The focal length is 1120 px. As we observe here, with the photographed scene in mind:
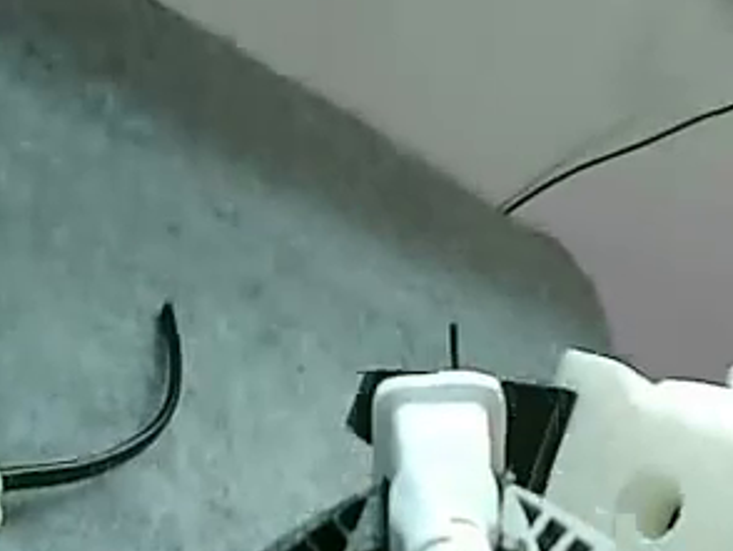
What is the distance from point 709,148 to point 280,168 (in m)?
0.383

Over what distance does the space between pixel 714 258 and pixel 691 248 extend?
0.126ft

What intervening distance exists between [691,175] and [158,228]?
512 millimetres

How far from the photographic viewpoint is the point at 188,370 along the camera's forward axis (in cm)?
36.6

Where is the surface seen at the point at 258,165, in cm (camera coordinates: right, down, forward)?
(-4.9, -4.9, 52.4)

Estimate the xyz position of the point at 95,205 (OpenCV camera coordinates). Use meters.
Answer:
(-0.089, -0.023, 0.390)

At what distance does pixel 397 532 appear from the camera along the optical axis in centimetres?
12.1

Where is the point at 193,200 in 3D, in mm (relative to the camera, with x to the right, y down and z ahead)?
(-67, -29, 448)

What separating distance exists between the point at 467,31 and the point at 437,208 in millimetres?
115

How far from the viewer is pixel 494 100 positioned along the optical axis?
2.262 feet

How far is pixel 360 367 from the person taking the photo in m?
0.465

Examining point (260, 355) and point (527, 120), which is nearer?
point (260, 355)

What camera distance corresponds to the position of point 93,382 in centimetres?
32.5

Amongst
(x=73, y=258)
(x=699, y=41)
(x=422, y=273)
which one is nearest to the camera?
(x=73, y=258)

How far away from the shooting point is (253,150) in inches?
20.84

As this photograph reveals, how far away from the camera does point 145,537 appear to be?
0.298m

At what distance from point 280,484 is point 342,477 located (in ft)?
0.126

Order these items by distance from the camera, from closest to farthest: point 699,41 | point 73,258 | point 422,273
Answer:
point 73,258 < point 422,273 < point 699,41

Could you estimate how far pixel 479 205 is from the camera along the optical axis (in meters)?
0.775

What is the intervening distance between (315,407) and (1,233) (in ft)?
0.420

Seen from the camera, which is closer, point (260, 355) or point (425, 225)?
point (260, 355)

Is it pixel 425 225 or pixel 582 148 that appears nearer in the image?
pixel 425 225

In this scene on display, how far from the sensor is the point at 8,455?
281 millimetres
